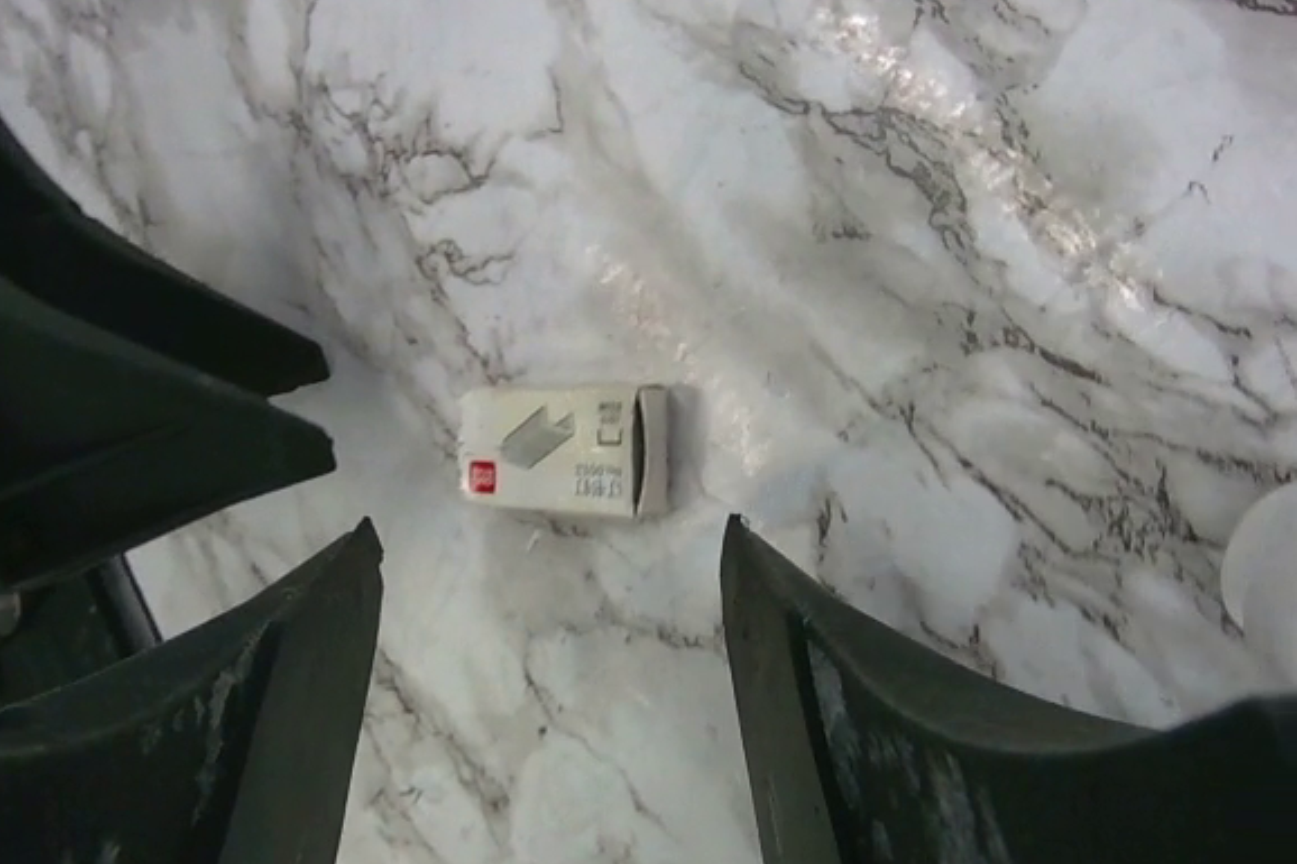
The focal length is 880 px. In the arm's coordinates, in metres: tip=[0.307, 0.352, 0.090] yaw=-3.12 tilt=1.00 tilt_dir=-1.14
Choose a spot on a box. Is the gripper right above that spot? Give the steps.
Box: at (582, 449)
Going straight down, the gripper lands at: (722, 521)
Offset right in the image ≈ -0.029 m
Offset up in the image ≈ 0.018 m
Image right, in the arm's axes = (cos(yaw), sin(yaw)) = (cos(-3.12), sin(-3.12)) = (-1.000, -0.022)
Image up, in the arm's axes = (-sin(yaw), cos(yaw)) = (0.022, -1.000)
Move = offset right × image right + offset up × image up = -0.029 × (-1.000, -0.022) + 0.018 × (0.022, -1.000) = (0.029, -0.017) m
Target = tip + move = (0.307, 0.352) + (0.029, -0.017) = (0.336, 0.335) m
Distance to move = √(0.029² + (-0.017)²) = 0.034 m
Lined up (within 0.02 m)? 0.034 ≥ 0.02, so no
